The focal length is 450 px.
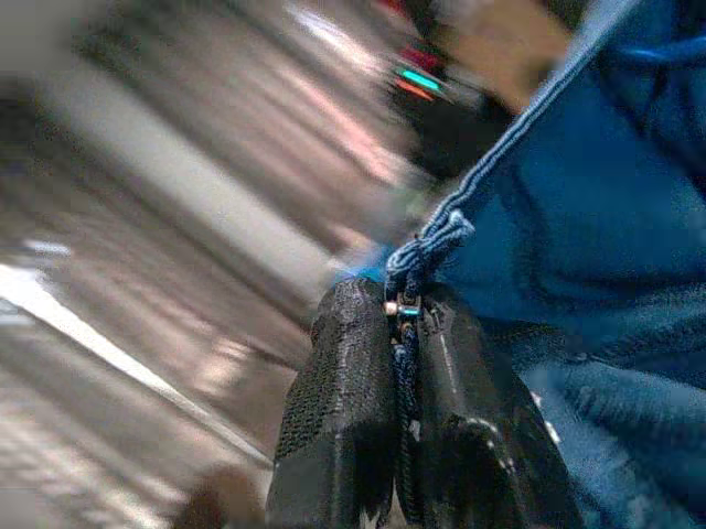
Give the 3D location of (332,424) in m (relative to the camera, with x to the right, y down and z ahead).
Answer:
(-0.003, 0.021, 0.058)

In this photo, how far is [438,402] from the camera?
0.063m

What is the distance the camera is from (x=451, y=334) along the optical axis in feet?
0.237

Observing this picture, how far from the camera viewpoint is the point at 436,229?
0.291 ft

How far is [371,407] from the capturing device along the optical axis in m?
0.060

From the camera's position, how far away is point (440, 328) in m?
0.075

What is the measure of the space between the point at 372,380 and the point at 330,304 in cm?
2.2

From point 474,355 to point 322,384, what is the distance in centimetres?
2.3

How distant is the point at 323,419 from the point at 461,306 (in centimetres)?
3.4

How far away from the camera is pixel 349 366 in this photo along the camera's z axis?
0.066 m

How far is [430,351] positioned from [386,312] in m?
0.013

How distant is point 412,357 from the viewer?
0.078 metres

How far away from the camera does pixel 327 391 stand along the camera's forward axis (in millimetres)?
63

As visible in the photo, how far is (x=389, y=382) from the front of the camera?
0.065 metres

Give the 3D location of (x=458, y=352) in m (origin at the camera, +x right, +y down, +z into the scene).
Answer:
(0.015, 0.013, 0.068)

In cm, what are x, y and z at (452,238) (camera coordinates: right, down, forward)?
(1.8, -0.5, 8.6)
